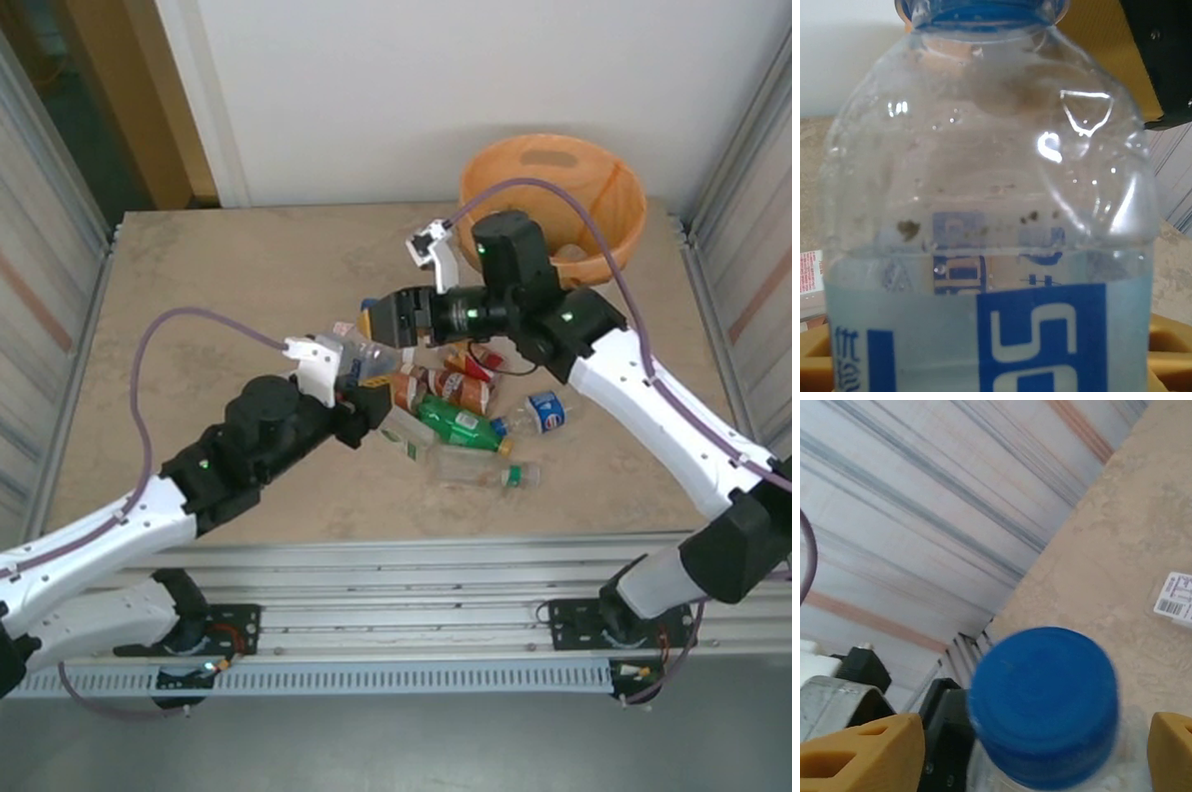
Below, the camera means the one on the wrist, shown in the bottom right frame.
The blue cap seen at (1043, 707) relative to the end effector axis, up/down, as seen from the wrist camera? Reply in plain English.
From the hand camera's perspective, the blue cap seen at (1043, 707) is offset from the gripper centerline by 0.3 cm up.
